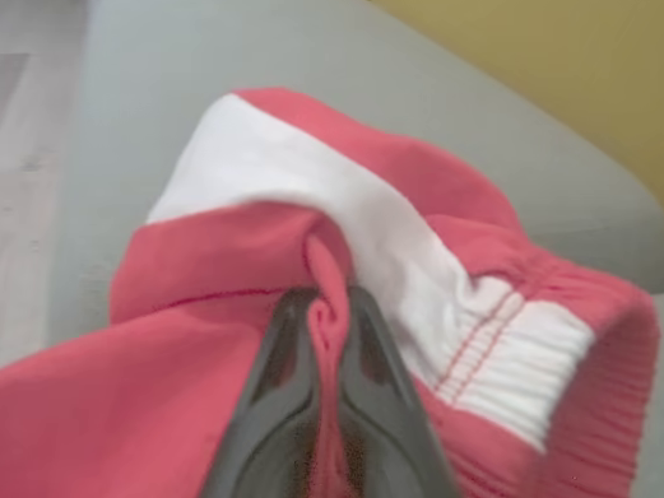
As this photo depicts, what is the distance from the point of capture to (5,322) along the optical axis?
2.908ft

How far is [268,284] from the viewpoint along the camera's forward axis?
10.7 cm

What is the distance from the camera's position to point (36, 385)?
104mm

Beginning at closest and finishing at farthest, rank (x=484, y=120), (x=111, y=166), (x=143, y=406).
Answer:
1. (x=143, y=406)
2. (x=111, y=166)
3. (x=484, y=120)

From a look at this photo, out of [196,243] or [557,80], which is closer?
[196,243]

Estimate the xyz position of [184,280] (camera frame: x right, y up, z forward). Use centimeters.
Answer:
(-2.6, -0.6, 11.0)

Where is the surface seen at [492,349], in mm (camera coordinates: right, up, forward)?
(25, -16, 99)

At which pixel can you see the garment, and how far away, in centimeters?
[18,493], 10.3 centimeters

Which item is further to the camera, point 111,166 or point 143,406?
point 111,166

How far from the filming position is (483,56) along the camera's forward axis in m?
0.951

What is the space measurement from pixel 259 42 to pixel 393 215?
2.601ft

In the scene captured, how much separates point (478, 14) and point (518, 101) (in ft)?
0.880

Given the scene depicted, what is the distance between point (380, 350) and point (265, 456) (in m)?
0.023

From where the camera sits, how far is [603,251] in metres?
0.537

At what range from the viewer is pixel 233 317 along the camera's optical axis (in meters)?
0.109

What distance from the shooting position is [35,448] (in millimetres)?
102

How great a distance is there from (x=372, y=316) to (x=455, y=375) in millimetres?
17

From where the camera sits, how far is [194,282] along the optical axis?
0.110 m
